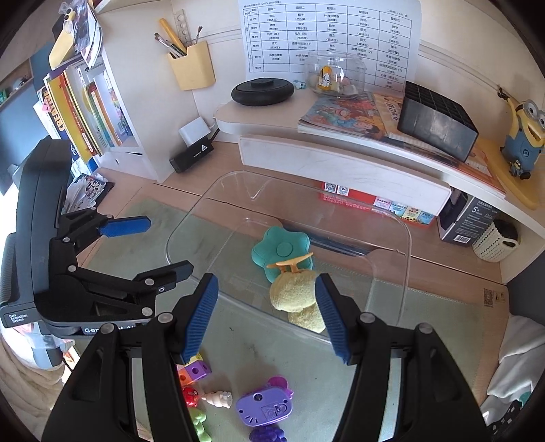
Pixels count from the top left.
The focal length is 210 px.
**Question:** I'd like to know the distance between the point at (242,251) and the point at (268,46). Use centimetres. Digits only.
**Answer:** 35.0

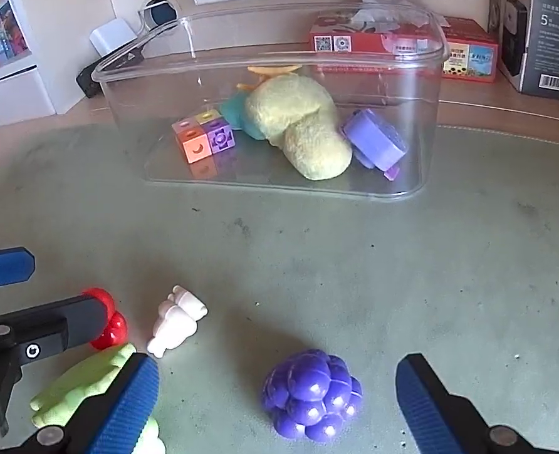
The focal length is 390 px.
**Question:** I'd like to know the distance between the point at (325,438) and the point at (54,453). Use centimetres. Digits only.
**Answer:** 10.5

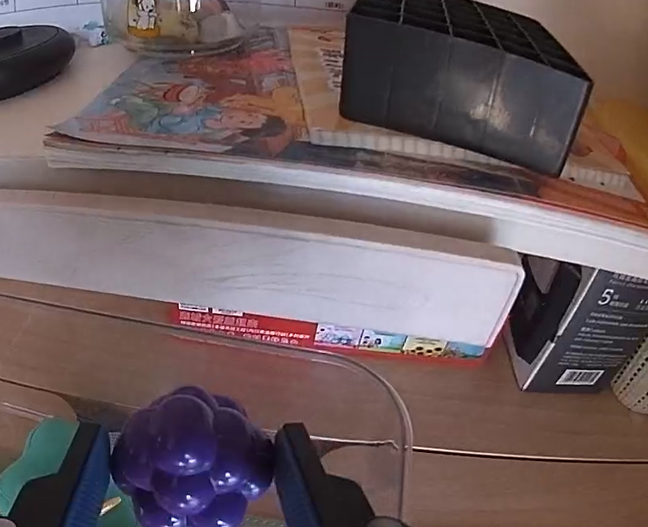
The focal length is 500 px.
**Question:** I'd like to know the distance between the point at (150,489) and the point at (484,226). Use centimetres. Digits only.
**Answer:** 13.5

